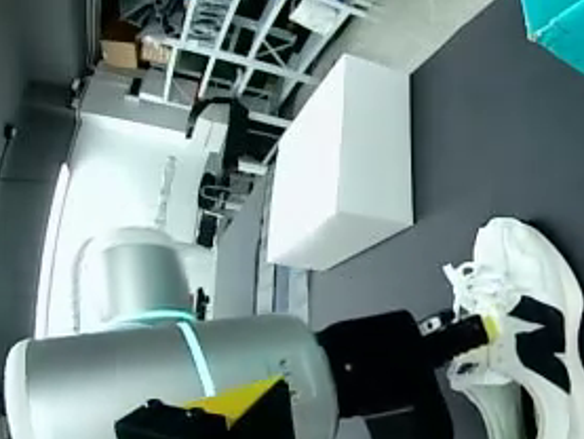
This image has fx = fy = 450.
The nearer to the camera, of pixel column 127, row 127 and pixel column 256, row 148, is pixel column 256, row 148.
Of pixel column 397, row 169 and pixel column 235, row 74, the one in front from the camera's view is pixel column 397, row 169.
The distance between the lens and pixel column 195, row 134 is 12.8 feet.
The distance separating pixel column 256, row 148 and pixel column 195, row 134 is roughly 1.9 feet.
Pixel column 133, row 110 is at a depth of 15.8 feet.
From the lens, pixel column 306, row 5 is about 11.0 feet away.
